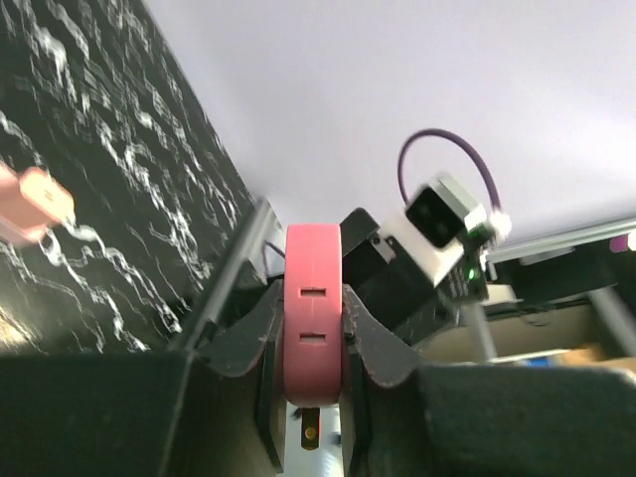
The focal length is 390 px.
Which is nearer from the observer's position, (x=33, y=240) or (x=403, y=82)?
(x=33, y=240)

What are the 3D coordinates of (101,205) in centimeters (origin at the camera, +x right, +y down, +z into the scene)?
(-25.4, -4.3, 44.9)

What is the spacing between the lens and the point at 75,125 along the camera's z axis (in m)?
0.44

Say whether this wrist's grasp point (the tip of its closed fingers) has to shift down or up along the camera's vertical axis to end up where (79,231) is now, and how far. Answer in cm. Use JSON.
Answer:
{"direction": "up", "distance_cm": 3.1}

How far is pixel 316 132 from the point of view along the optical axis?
0.79m

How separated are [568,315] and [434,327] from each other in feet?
14.59

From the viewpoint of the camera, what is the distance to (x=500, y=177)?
79.2 centimetres

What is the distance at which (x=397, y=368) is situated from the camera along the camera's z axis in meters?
0.07

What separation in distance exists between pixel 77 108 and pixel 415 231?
0.42m

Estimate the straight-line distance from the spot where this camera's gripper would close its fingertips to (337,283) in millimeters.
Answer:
35

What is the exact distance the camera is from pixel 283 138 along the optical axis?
80.1cm

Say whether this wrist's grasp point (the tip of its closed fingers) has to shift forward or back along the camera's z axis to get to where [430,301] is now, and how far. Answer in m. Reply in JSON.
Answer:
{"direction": "forward", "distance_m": 0.116}

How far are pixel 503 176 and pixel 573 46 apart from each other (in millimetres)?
249

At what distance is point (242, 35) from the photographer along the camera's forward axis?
69.0cm

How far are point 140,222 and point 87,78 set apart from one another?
189 millimetres

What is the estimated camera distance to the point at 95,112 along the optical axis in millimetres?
478

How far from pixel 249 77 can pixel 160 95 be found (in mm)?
187

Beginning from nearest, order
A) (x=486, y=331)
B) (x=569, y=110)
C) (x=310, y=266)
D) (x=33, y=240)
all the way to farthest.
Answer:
(x=310, y=266) → (x=33, y=240) → (x=569, y=110) → (x=486, y=331)

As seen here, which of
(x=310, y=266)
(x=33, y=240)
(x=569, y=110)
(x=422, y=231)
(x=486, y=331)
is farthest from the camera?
(x=486, y=331)

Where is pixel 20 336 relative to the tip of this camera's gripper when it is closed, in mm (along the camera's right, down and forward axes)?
(-256, 62, 182)

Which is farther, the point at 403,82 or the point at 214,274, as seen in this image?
the point at 403,82

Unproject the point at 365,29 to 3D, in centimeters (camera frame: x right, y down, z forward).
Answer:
(7.9, -36.7, 66.3)

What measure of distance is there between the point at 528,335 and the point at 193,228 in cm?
440.4

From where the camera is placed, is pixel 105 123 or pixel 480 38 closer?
pixel 105 123

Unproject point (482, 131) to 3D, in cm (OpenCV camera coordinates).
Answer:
(31.3, -21.2, 74.0)

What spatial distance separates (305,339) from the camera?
0.11m

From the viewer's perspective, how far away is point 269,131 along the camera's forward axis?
0.79 m
